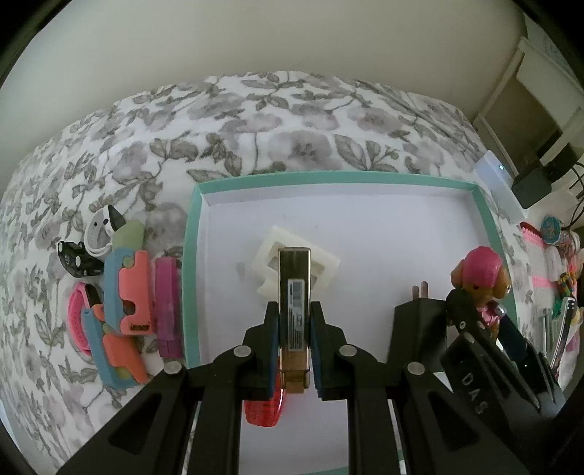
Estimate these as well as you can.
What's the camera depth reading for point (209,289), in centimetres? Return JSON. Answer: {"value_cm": 16.0}
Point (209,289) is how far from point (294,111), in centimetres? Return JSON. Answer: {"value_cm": 22.1}
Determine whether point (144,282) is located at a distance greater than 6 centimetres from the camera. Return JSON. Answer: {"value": true}
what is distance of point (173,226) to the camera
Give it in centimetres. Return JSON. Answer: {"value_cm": 17.9}
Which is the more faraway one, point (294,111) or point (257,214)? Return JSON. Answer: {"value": "point (294,111)"}
